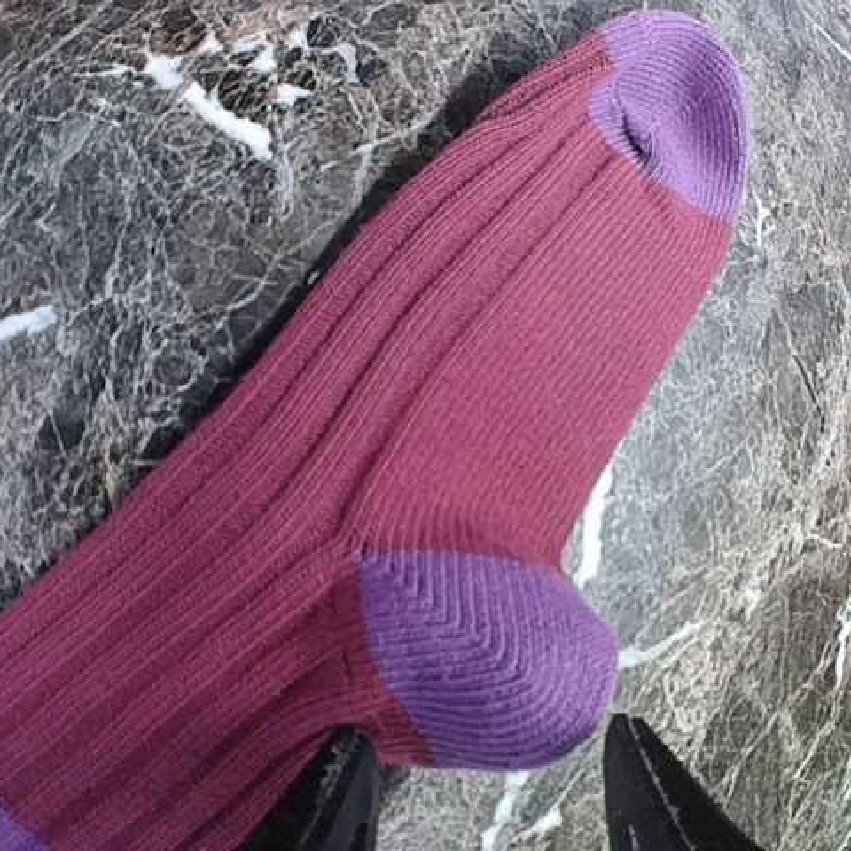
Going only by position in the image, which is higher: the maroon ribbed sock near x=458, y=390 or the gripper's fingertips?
the maroon ribbed sock near x=458, y=390
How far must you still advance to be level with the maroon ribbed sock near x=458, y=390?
4.5 centimeters
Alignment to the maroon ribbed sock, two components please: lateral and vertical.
left: 0.6 centimeters, up: 4.6 centimeters
